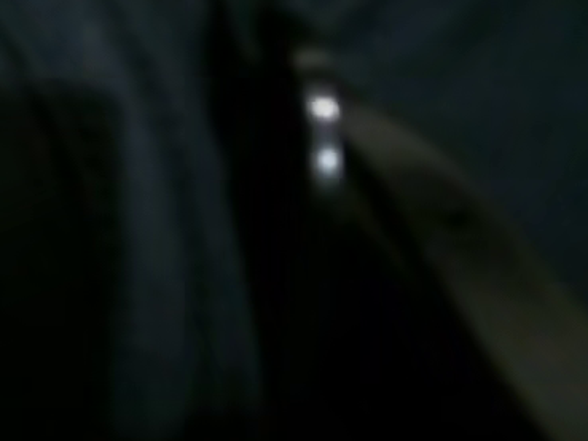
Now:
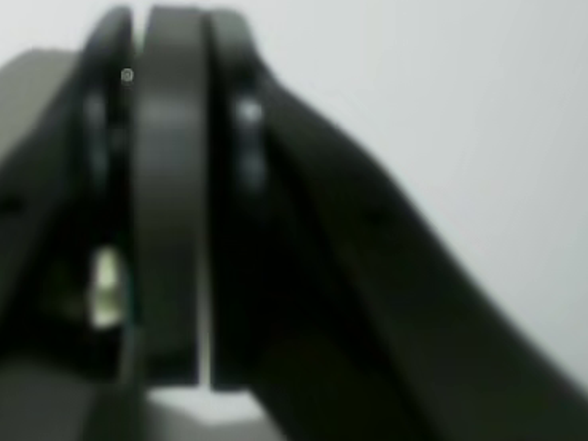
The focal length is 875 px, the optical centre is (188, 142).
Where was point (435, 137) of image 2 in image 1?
out of view
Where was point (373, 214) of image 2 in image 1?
on the gripper
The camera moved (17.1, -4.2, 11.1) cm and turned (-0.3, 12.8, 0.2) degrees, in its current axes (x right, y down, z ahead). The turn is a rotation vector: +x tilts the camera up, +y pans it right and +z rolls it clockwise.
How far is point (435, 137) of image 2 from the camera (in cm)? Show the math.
Match in image 1: out of view, so can't triangulate
Depth ≈ 19.7 cm
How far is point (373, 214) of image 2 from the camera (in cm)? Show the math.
Match in image 1: it moves with the camera, so can't triangulate
Depth ≈ 8.1 cm
